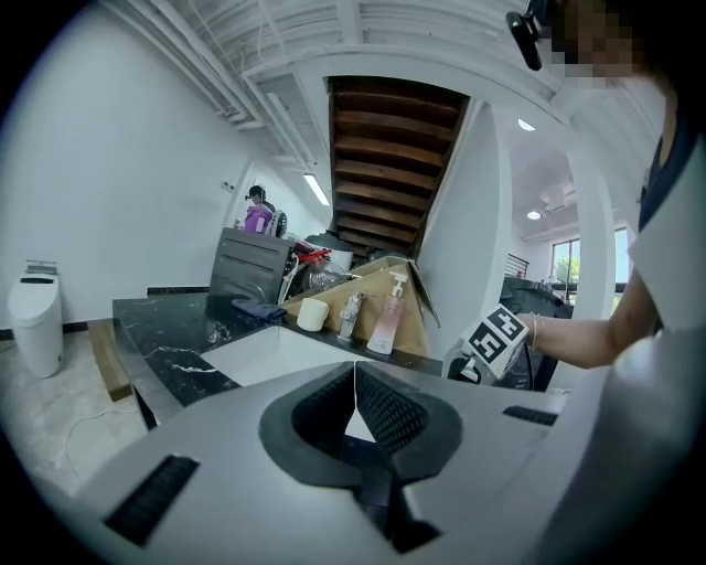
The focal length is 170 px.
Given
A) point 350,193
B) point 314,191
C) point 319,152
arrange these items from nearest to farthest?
point 350,193 < point 319,152 < point 314,191

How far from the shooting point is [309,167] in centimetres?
242.2

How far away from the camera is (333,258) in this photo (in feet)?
5.028

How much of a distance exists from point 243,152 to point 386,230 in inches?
93.41

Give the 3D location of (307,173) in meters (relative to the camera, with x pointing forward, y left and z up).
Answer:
(2.554, 0.811, 1.894)

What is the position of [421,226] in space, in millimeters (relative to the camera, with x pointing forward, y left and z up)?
(2047, -896, 733)

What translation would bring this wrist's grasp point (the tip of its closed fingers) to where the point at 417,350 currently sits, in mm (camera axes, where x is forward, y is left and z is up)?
(453, -225, -196)

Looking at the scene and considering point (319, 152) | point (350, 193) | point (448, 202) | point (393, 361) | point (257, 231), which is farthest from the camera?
point (319, 152)

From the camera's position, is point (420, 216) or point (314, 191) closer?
point (420, 216)

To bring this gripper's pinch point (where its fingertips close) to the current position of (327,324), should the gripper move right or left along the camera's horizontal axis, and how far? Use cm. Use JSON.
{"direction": "left", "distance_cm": 10.7}

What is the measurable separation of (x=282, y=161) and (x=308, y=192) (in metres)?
1.216

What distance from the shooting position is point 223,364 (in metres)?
0.233

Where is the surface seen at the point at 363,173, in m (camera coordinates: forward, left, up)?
(1.705, -0.110, 1.240)

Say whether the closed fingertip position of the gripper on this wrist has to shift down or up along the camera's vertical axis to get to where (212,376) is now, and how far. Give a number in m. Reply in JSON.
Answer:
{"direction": "down", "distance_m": 0.092}

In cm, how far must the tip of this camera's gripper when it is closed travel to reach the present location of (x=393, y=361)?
42.4

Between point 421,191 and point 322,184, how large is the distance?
2.039 m

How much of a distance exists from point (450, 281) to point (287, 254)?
1.156m

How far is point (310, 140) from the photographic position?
193.9 cm

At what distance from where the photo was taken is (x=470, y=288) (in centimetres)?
87.8

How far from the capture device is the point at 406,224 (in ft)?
6.830

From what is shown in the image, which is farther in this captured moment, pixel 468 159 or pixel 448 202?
pixel 448 202

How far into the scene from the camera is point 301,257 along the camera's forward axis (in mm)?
800

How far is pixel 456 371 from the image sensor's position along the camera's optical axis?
29.8cm

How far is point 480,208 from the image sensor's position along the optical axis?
90.9 cm

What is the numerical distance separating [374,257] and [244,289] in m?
1.174

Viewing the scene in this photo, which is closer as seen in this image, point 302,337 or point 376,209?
point 302,337

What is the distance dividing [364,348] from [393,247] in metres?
2.246
